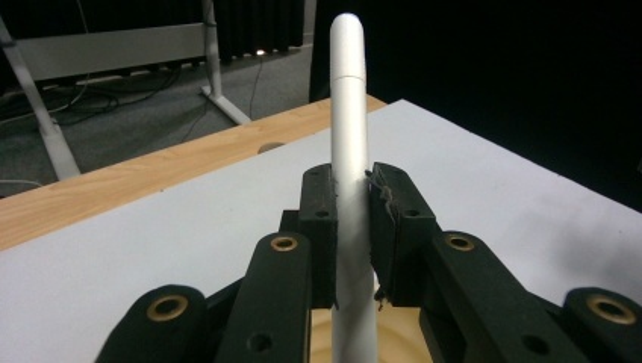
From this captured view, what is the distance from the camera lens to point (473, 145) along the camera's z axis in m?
0.456

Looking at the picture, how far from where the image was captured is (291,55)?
248.2 centimetres

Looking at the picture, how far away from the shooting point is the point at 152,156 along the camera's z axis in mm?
396

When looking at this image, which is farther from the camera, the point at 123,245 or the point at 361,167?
the point at 123,245

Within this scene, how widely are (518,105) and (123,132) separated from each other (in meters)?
1.542

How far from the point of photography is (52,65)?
1.279 metres

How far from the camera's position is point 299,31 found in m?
2.476

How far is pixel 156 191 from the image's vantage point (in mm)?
350

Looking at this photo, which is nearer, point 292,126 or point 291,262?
point 291,262

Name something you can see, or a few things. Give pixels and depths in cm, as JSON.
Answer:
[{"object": "white pen", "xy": [349, 114], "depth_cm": 9.5}]

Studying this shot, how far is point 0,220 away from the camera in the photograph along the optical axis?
11.78 inches

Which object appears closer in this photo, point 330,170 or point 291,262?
point 291,262

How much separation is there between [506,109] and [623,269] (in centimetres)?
55.9

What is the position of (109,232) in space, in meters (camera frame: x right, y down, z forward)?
(-0.180, 0.043, 0.278)

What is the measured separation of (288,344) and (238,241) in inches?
9.82

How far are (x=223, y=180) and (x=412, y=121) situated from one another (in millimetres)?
294

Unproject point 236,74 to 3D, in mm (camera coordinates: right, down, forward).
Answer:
(-541, -688, 2105)

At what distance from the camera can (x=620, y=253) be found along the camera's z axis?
324mm
